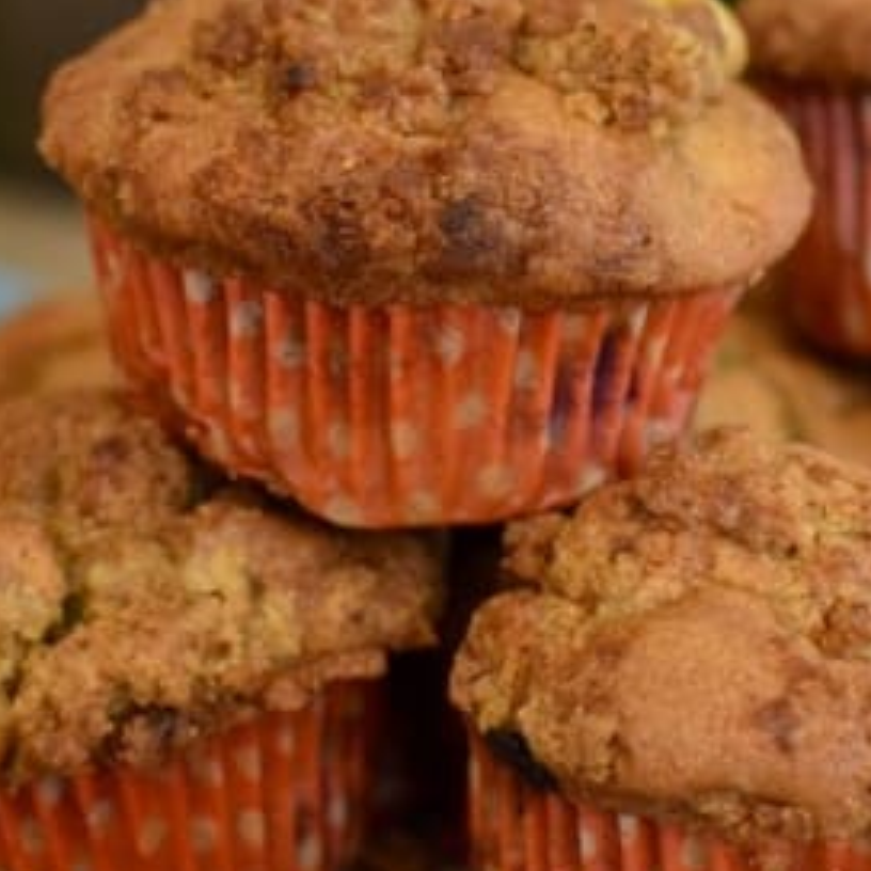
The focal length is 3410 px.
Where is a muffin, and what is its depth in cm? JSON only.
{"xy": [427, 216], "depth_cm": 32.6}
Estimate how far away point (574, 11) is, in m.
0.342
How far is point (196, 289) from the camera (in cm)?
34.1
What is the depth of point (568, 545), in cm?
34.0
